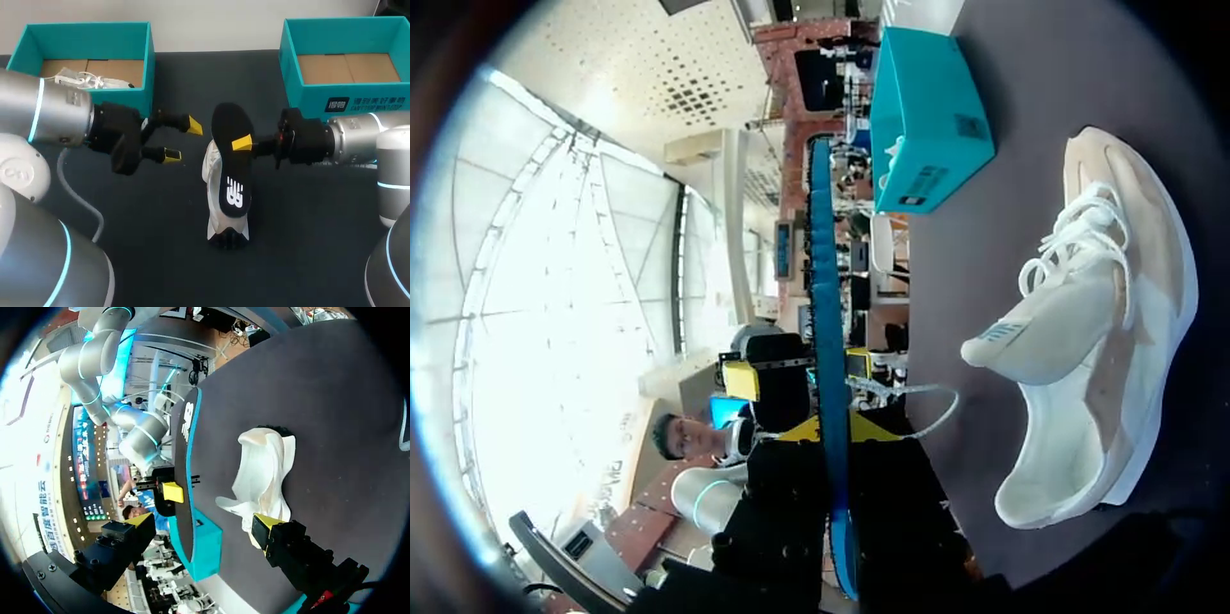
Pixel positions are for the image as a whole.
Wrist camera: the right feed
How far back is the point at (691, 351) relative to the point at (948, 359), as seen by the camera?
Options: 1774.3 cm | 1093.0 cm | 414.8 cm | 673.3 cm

673.3 cm

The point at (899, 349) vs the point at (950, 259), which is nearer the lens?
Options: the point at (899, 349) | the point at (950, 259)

the point at (950, 259)

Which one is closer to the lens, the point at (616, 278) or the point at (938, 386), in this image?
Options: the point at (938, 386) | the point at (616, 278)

the point at (938, 386)

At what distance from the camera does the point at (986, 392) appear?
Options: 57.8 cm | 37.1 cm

37.1 cm

